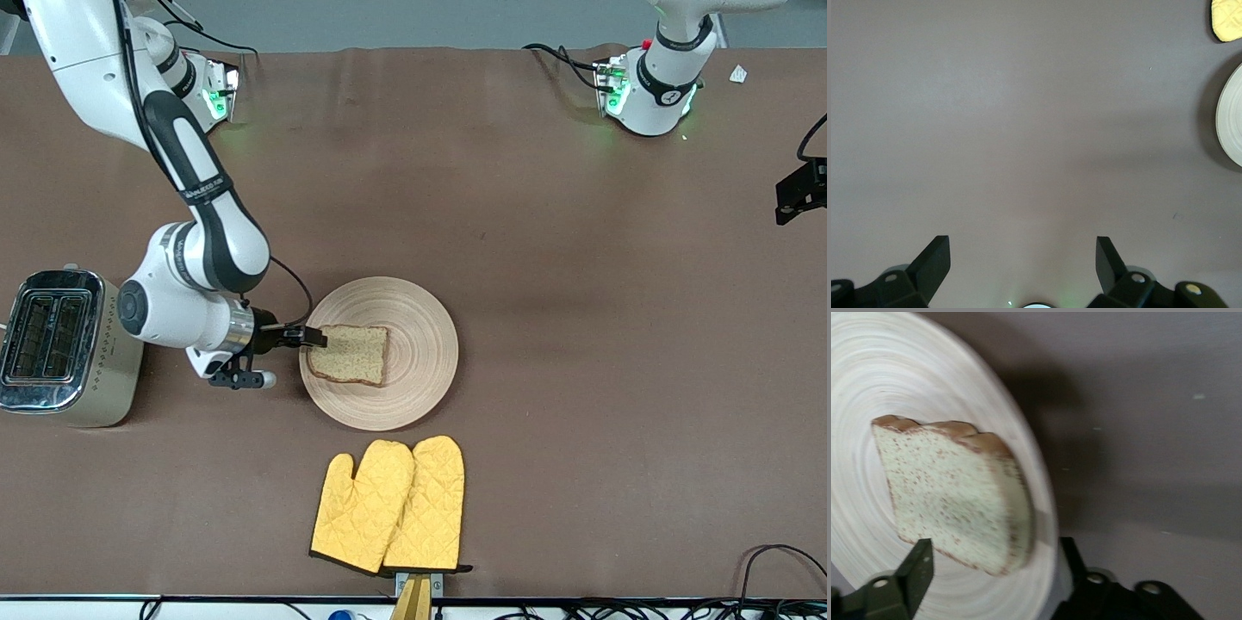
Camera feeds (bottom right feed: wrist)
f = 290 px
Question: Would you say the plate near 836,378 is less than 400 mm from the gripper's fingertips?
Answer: yes

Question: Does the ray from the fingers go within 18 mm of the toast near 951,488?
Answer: no

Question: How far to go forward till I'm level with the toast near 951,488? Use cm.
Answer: 4.3 cm

